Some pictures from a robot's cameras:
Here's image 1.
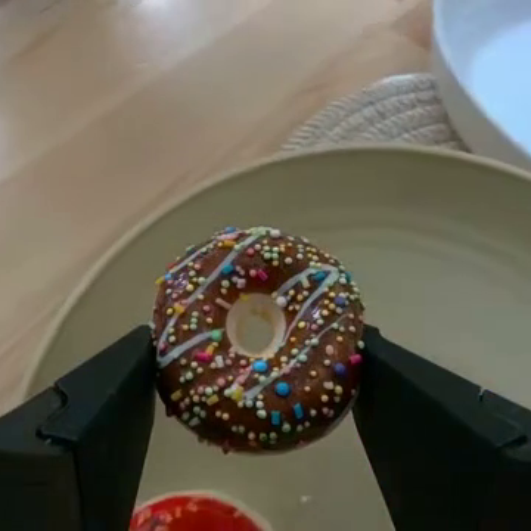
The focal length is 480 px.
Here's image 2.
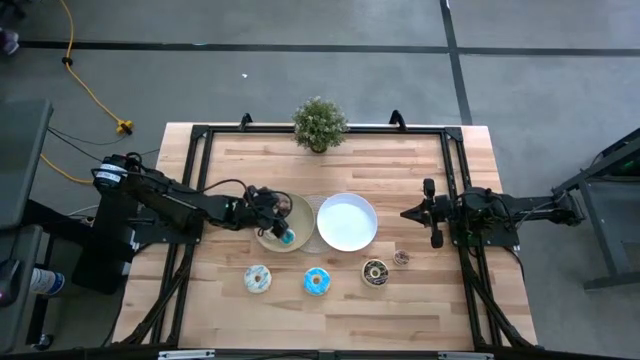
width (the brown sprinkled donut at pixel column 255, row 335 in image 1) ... 4.1 cm
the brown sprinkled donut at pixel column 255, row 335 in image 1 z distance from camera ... 10.1 cm
